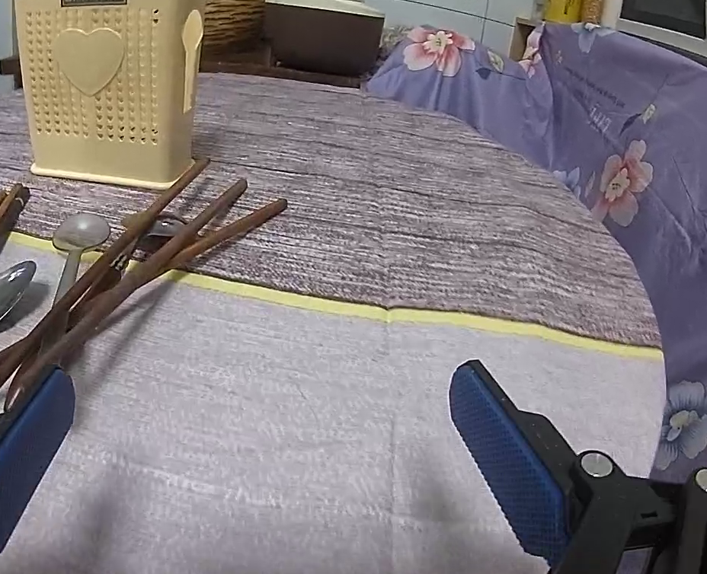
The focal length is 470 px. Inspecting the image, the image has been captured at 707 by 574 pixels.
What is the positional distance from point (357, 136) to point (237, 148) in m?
0.142

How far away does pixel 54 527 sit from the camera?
0.375 feet

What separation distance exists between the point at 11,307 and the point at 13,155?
0.237 m

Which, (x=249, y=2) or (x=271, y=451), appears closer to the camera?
(x=271, y=451)

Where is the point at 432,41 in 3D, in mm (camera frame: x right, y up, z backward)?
(170, 463, -810)

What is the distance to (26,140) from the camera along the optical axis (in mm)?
353

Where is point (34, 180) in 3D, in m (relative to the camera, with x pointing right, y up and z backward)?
(-0.244, 0.079, -0.294)

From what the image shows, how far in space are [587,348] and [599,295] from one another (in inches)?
2.71

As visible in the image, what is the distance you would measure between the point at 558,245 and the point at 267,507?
11.70 inches

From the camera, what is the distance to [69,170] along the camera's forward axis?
0.306m

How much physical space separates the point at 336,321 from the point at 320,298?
0.064ft

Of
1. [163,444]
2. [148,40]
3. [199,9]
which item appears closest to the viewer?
[163,444]

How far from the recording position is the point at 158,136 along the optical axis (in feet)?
0.961

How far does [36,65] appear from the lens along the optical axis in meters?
0.251

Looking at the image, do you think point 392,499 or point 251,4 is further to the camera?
point 251,4

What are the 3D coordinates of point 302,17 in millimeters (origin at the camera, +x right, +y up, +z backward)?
(-74, 476, -730)

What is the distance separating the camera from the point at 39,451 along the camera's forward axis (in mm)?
79

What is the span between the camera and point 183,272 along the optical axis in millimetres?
244

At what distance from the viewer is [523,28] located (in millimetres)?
1156

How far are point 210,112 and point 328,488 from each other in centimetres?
45.5

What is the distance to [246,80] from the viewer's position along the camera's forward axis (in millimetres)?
642

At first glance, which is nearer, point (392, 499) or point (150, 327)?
point (392, 499)

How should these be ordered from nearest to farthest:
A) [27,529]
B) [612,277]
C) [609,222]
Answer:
[27,529], [612,277], [609,222]
